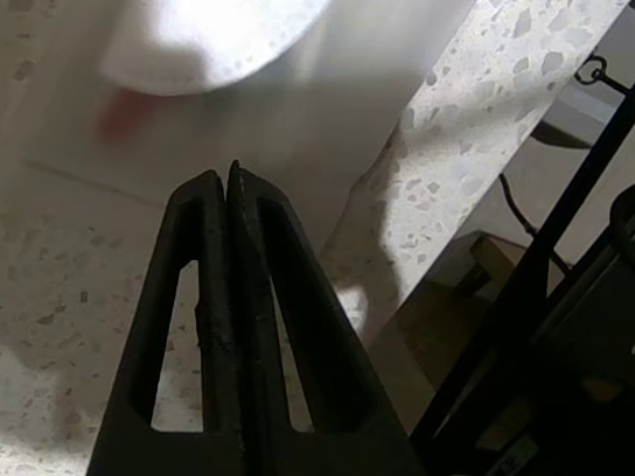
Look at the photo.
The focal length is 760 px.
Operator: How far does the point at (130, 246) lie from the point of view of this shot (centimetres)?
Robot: It's 15.3 cm away.
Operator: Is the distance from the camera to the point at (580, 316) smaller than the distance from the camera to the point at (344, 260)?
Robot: No
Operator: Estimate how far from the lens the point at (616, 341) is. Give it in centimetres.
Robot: 34.2 cm or so.
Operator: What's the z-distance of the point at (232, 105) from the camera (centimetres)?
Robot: Somewhere near 14.1 cm.
